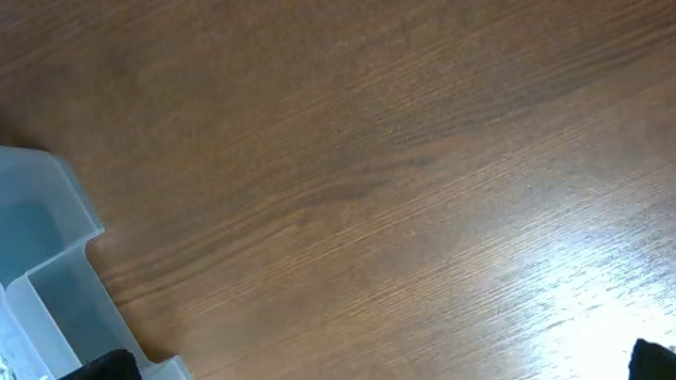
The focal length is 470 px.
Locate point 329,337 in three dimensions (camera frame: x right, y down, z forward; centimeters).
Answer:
(-0.6, 10.7, 34.3)

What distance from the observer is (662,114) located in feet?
1.05

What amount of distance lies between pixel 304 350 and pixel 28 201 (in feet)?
0.67

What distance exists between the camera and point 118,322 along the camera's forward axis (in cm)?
33.9

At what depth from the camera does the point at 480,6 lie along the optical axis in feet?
1.04

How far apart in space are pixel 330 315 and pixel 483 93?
0.623 feet

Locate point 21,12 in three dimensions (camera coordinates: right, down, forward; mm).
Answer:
(-207, -116, 323)

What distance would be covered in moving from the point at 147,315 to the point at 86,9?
211 millimetres

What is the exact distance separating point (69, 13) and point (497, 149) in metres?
0.30

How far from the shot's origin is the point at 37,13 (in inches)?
12.71

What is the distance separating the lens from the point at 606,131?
32.3cm

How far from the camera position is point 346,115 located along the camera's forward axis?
0.33 meters

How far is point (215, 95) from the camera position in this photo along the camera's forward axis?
0.33 metres

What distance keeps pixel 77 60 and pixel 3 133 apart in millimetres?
72

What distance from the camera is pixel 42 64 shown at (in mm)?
326

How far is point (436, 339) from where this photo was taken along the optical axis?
34.1 cm

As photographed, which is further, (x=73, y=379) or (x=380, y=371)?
(x=380, y=371)

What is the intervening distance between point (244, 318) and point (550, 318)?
0.22 metres

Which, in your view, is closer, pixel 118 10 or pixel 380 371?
pixel 118 10

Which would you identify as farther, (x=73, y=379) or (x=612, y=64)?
(x=612, y=64)

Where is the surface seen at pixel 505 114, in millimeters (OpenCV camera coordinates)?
(117, -52, 323)
